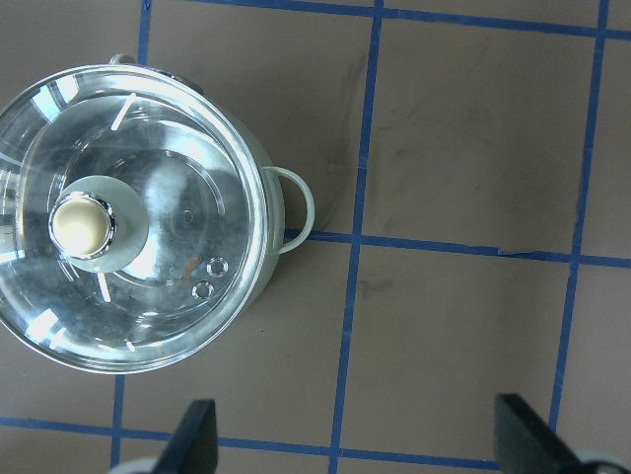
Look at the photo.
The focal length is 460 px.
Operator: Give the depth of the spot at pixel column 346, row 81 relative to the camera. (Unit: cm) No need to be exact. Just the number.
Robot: 48
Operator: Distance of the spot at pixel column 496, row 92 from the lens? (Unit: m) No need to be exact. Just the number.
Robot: 0.48
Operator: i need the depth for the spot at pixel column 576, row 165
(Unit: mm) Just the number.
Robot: 479
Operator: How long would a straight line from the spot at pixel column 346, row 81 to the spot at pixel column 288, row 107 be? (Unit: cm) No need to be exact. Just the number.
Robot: 7
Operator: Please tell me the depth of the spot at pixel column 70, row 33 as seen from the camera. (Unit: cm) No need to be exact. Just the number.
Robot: 47
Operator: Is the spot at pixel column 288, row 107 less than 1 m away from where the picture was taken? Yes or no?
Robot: yes
